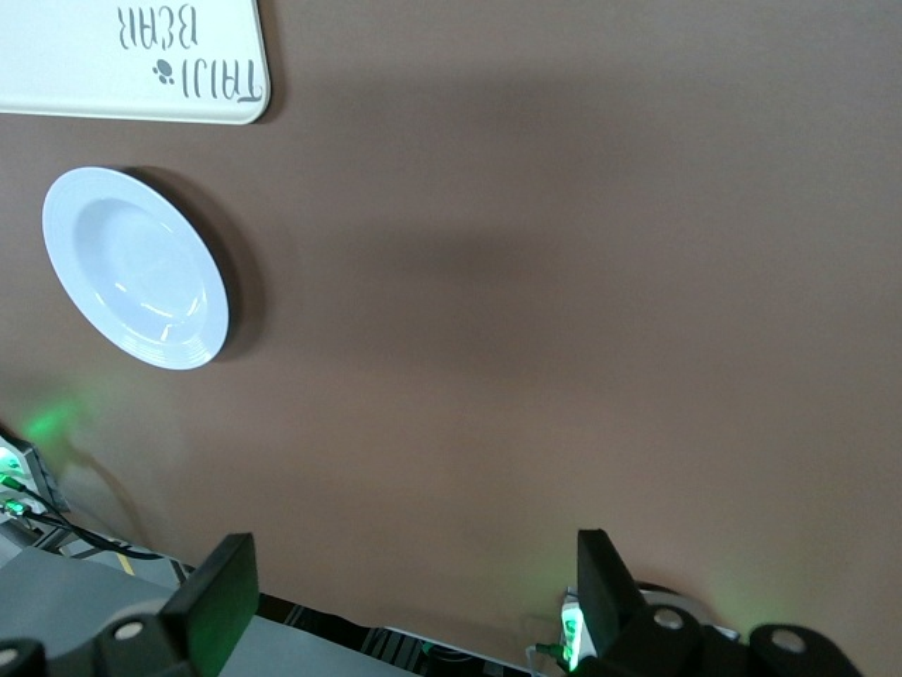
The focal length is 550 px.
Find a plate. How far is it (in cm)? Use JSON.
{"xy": [130, 260], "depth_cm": 56.6}
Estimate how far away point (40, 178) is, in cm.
56.5
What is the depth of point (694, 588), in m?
0.563
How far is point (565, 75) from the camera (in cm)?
36.4
